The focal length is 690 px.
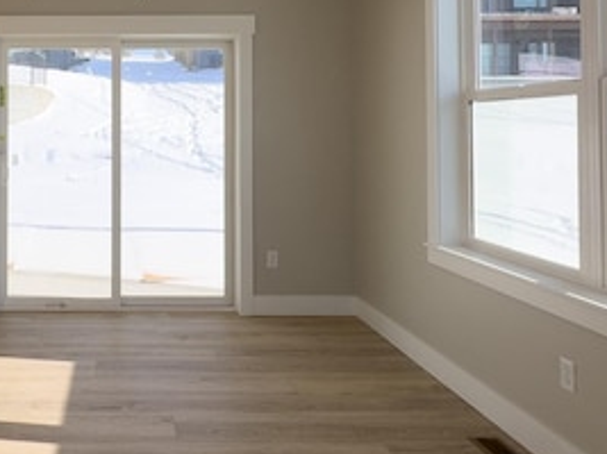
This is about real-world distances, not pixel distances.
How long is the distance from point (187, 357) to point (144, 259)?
1.23 metres

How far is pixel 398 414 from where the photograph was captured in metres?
3.37

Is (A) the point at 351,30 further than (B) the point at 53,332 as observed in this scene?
Yes

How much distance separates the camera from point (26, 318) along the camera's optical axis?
4.49 meters

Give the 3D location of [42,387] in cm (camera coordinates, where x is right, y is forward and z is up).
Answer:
(-130, 328, -80)

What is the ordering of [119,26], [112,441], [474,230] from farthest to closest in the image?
[119,26] > [474,230] > [112,441]

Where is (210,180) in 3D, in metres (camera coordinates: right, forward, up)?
(-0.70, 5.03, 0.35)

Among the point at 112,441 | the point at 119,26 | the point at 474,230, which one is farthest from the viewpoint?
the point at 119,26

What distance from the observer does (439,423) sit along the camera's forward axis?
3.30 m

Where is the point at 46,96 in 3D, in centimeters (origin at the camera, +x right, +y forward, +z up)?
(-186, 465, 95)

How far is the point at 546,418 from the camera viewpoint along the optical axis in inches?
119

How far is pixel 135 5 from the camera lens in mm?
4595

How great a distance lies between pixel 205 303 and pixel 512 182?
2.42 meters

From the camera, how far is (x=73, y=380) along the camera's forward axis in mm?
3415

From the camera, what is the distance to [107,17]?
179 inches

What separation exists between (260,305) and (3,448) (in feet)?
8.44

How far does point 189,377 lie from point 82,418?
2.47 feet

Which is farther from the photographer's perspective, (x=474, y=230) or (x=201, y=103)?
(x=201, y=103)

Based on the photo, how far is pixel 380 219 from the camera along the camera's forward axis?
4712mm

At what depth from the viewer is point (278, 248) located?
16.5ft

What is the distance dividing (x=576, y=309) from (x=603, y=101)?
77 centimetres

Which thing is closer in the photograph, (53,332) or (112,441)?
(112,441)

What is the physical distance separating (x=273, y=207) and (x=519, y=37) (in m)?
2.13
